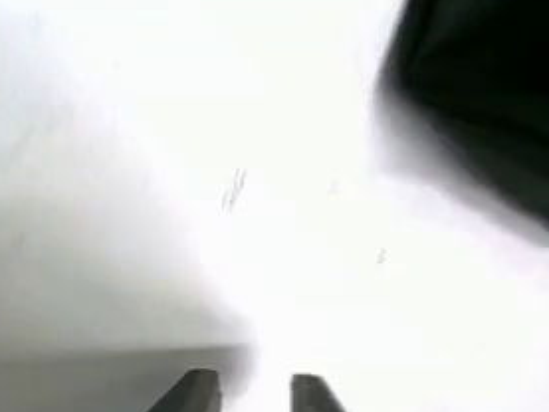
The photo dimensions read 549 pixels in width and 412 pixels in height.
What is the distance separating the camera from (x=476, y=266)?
8.07 inches

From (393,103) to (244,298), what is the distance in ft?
0.15

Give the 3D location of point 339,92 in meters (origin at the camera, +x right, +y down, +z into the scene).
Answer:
(0.011, -0.019, 0.138)

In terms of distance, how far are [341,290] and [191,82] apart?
6.9cm

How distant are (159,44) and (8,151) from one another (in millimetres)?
25

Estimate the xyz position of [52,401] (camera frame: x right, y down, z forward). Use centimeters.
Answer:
(-3.7, 3.2, 12.6)

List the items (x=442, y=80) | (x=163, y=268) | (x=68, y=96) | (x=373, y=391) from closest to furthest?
(x=68, y=96) < (x=163, y=268) < (x=442, y=80) < (x=373, y=391)

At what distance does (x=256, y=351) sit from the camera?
0.515 ft

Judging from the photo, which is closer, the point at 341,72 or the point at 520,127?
the point at 341,72

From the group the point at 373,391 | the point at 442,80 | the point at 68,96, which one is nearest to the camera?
the point at 68,96

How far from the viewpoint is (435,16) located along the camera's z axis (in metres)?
0.14

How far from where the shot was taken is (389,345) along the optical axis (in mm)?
195

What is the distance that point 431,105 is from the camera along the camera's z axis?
0.495ft

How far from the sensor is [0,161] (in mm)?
101

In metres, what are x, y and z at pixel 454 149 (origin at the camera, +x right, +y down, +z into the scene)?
(0.039, -0.012, 0.170)

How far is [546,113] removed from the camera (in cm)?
16.4

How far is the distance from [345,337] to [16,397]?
0.08 m

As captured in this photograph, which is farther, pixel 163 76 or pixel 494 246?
pixel 494 246

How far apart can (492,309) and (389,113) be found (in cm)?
10.0

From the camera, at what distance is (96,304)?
12.2cm

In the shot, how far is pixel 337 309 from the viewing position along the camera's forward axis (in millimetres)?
171

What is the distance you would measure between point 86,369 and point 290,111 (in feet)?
0.18

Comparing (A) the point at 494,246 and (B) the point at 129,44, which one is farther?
(A) the point at 494,246
